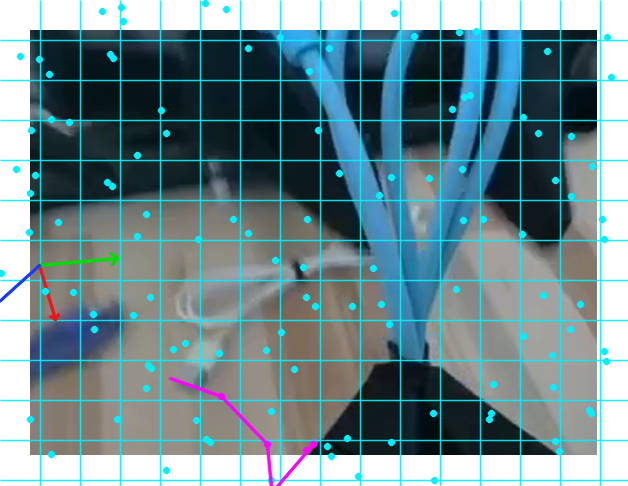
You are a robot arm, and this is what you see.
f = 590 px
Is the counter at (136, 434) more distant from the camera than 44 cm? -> No.
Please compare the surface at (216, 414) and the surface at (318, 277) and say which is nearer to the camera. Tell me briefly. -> The surface at (216, 414) is in front.
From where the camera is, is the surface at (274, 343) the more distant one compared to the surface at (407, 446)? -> Yes.
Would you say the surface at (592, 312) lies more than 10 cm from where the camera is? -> Yes.
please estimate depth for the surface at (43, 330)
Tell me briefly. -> Estimated at 34.9 cm.
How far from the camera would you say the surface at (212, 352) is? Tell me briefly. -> 33.1 cm from the camera.
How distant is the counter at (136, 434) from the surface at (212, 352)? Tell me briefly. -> 5.8 cm
